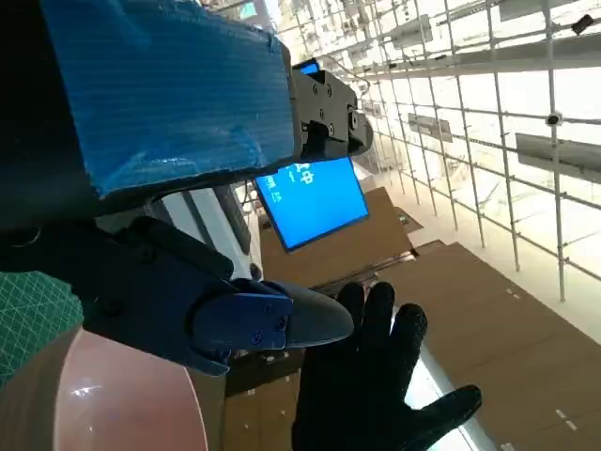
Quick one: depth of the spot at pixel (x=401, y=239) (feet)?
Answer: 10.5
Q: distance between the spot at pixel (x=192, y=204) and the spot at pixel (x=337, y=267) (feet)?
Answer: 7.3
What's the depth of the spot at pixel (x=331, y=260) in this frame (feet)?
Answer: 10.4
